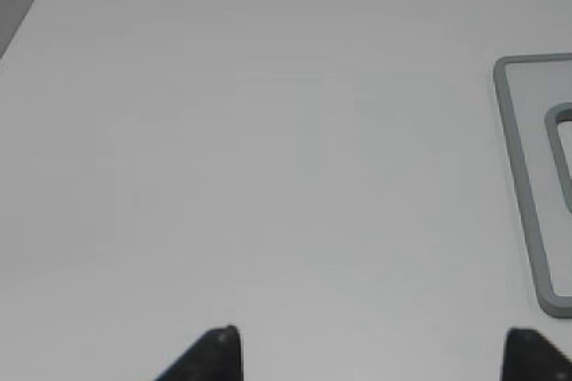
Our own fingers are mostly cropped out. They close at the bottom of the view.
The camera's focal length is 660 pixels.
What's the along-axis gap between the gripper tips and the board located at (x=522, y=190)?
about 0.31 m

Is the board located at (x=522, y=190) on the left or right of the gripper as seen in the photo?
right

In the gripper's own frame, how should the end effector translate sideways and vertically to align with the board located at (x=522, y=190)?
right 0.10 m, then down 0.07 m

